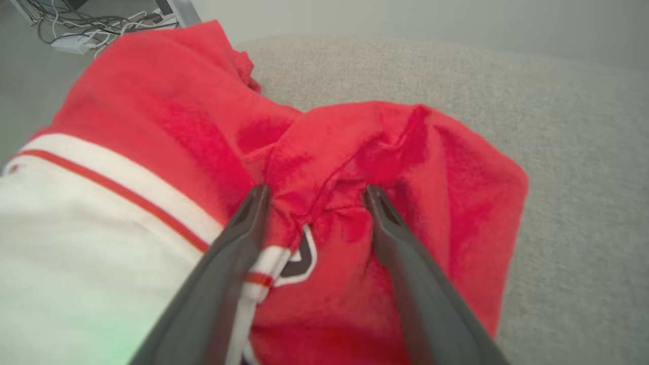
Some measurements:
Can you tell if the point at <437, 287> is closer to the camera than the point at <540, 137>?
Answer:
Yes.
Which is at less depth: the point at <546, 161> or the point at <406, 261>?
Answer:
The point at <406, 261>.
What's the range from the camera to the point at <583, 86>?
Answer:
0.18m.
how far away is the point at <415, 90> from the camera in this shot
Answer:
0.18m.
